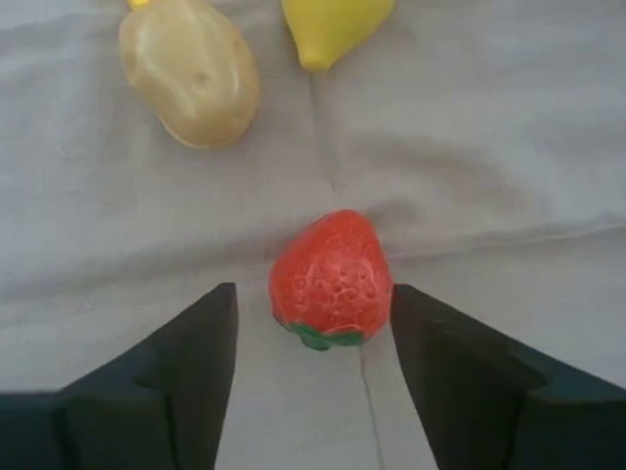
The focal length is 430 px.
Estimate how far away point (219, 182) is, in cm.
17.7
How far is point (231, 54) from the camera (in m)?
0.144
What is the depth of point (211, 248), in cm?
17.8
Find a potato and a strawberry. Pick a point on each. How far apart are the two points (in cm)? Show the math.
Potato: at (189, 71), depth ≈ 14.4 cm
Strawberry: at (333, 280), depth ≈ 14.0 cm
Offset across the image ≈ 8.5 cm
Depth offset = 14.4 - 14.0 = 0.4 cm
Distance = √(offset across the image² + depth offset²) = √(8.5² + 0.4²) = 8.5 cm
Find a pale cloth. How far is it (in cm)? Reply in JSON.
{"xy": [25, 222], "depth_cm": 18.0}
